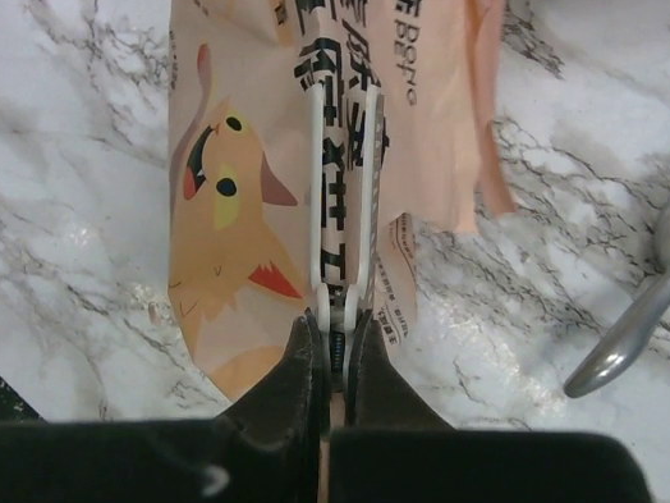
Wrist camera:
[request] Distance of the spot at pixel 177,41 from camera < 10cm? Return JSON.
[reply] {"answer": false}
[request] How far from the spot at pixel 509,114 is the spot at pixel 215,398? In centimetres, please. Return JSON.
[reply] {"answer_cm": 25.5}
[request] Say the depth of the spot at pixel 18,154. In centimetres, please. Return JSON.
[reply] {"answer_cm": 32.2}
